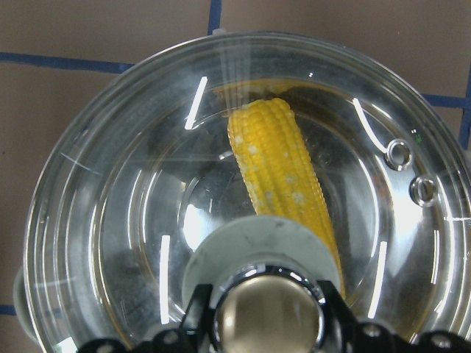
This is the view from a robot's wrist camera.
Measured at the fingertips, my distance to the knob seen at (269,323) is 4 centimetres.
